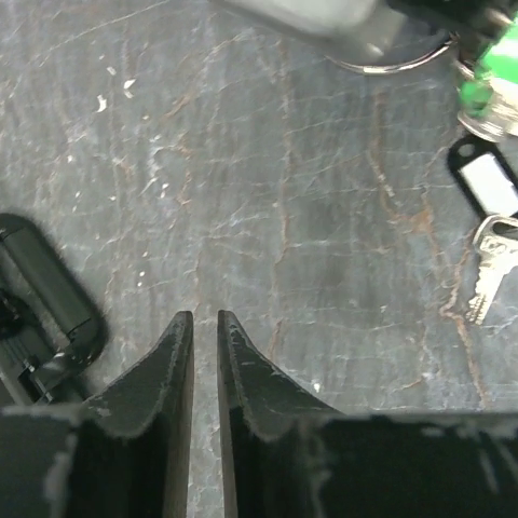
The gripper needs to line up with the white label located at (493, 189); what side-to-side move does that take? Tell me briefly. Maybe 132 mm to the right.
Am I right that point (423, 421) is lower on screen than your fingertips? Yes.
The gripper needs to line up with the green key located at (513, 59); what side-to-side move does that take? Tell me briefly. Maybe 125 mm to the right.
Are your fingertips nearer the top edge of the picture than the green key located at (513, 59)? No.
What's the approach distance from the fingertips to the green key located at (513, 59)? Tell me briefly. The green key located at (513, 59) is 100 mm ahead.
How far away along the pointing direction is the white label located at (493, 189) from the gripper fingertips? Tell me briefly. Roughly 78 mm ahead of the tips.
